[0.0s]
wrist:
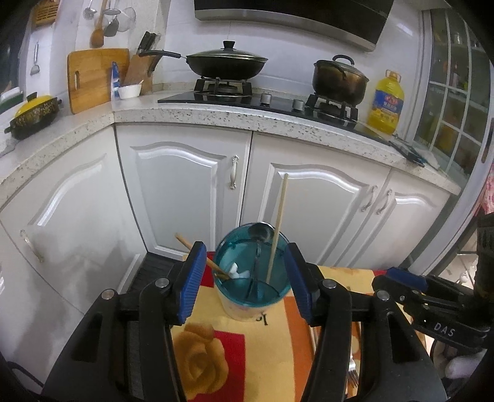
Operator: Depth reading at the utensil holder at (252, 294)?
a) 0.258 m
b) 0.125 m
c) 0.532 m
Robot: a
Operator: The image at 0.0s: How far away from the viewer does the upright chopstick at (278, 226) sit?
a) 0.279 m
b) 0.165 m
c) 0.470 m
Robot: a
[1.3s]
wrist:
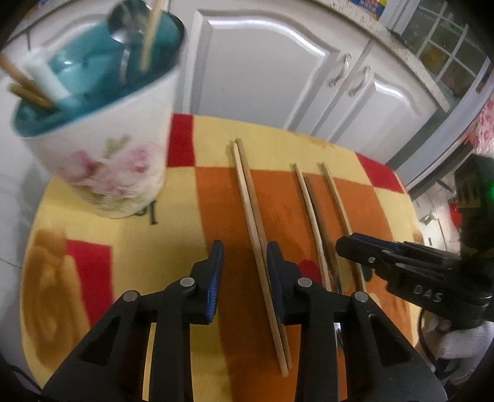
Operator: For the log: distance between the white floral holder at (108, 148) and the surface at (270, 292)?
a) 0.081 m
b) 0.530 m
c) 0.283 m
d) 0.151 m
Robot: d
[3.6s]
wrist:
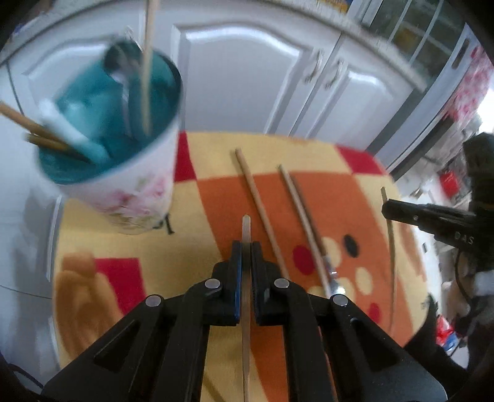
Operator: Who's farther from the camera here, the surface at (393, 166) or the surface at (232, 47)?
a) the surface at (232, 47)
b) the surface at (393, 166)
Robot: b
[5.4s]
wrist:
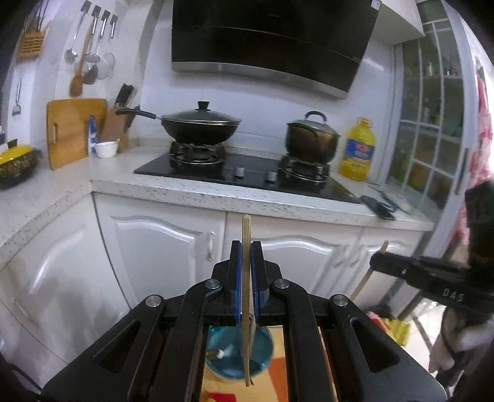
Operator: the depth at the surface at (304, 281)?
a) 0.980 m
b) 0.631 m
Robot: b
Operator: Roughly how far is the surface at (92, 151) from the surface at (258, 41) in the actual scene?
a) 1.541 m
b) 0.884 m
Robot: b
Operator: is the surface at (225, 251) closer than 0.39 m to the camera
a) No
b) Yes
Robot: a
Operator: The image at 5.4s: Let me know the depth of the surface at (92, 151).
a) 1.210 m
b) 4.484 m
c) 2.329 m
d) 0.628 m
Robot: d
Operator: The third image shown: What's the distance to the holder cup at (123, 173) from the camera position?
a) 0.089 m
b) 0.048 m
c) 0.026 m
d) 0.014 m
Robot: a
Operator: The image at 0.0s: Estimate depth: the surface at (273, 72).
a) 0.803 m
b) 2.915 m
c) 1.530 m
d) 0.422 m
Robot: a
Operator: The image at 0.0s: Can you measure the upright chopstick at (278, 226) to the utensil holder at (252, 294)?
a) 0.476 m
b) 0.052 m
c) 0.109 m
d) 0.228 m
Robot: c
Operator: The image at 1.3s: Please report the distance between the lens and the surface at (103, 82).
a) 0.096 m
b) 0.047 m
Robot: b
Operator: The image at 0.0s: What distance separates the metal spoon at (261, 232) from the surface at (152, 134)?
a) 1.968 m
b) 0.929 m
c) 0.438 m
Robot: c
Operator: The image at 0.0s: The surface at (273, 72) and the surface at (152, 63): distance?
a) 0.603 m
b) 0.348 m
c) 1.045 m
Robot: a
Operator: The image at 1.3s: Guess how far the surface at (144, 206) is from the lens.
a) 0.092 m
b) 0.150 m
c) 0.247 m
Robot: b
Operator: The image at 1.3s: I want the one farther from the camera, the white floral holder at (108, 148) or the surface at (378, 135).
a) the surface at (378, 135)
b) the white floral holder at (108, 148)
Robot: a
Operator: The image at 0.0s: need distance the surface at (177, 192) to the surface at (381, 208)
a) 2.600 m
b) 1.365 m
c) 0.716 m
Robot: c
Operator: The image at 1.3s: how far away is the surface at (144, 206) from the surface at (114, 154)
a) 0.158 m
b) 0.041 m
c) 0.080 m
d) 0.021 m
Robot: c
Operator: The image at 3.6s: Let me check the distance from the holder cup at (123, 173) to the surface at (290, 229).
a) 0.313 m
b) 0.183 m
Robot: b
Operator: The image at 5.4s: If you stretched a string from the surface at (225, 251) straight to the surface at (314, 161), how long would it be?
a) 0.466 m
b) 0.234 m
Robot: a
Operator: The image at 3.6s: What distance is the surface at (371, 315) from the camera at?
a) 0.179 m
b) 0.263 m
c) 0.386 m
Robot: a
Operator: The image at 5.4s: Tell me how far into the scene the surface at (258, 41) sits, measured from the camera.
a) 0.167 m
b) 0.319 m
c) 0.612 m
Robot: c
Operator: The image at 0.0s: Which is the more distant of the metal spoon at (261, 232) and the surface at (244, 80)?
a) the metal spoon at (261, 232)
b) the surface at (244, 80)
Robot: b
